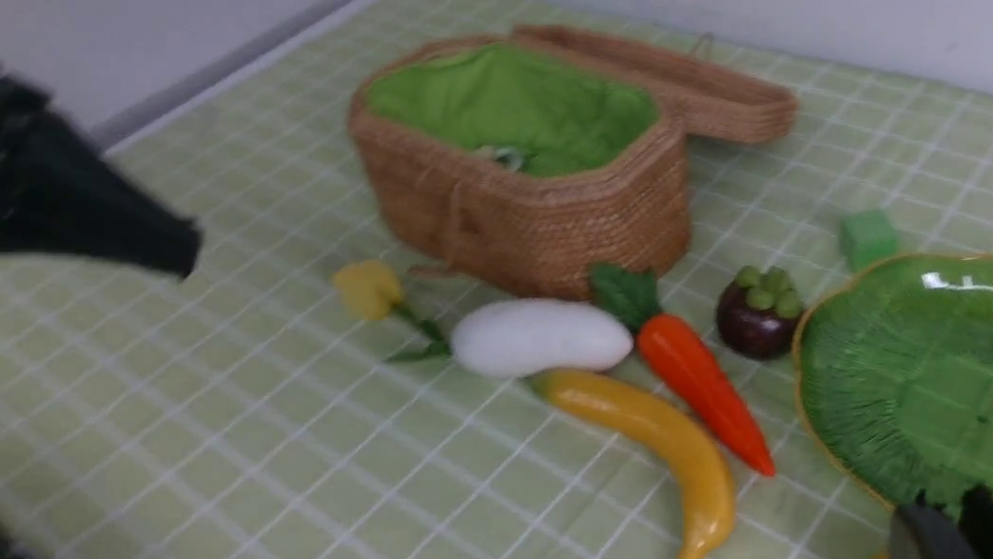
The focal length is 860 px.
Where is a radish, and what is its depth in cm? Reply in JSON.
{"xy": [522, 336], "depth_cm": 58.9}
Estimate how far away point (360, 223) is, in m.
0.792
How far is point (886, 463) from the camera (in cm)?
55.6
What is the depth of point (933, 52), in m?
0.839
